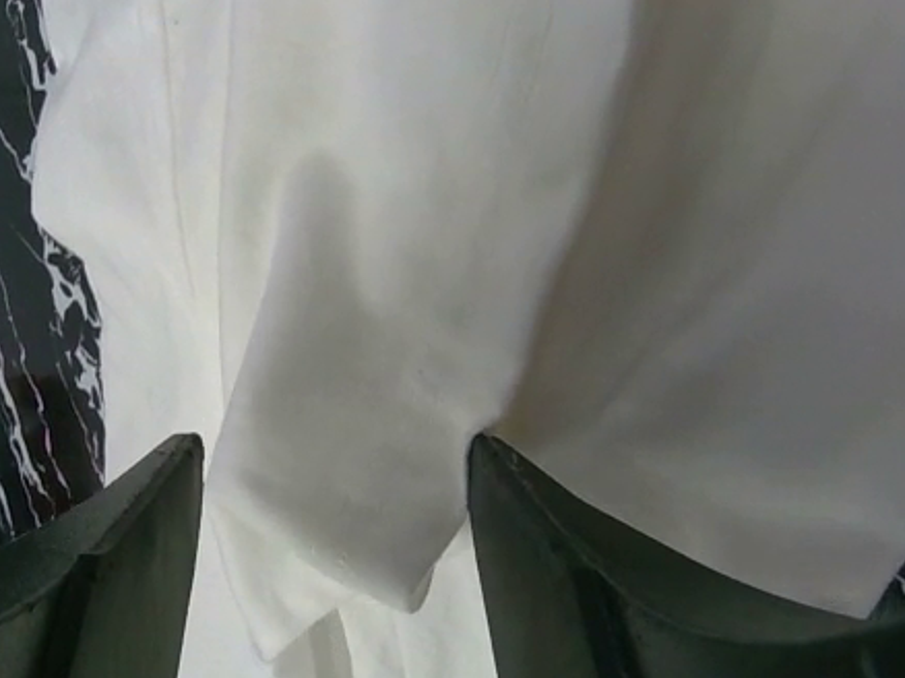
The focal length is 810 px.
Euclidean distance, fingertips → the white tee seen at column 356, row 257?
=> approx 3.8 cm
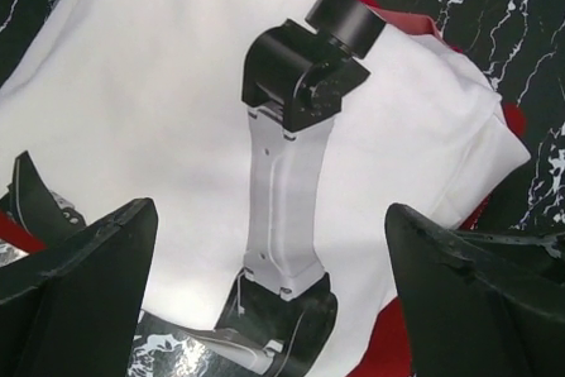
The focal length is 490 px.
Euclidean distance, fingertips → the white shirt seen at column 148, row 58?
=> approx 13.1 cm
